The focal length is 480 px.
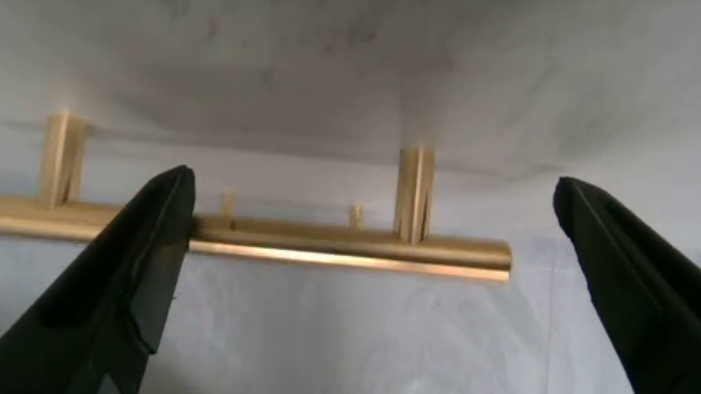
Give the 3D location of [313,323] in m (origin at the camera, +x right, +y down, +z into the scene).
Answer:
(-0.043, 0.146, 0.548)

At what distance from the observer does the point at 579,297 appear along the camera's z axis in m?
0.575

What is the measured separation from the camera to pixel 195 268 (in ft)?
1.746

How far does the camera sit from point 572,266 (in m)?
0.577

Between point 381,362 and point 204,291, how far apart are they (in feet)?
0.724

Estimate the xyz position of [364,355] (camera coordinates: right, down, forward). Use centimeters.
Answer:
(1.6, 18.5, 55.3)

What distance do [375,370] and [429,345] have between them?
0.070m

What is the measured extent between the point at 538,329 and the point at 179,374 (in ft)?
1.392

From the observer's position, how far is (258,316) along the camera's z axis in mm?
541

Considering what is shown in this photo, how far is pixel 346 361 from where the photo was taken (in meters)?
0.550

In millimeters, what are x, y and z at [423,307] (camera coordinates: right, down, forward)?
(87, 131, 561)

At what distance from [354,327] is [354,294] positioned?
0.128 feet

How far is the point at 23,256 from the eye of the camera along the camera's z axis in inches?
20.48

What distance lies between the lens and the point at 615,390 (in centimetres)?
57.4

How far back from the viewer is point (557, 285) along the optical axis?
573 mm

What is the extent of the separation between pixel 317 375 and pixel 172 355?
166mm

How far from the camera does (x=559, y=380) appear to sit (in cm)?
57.0
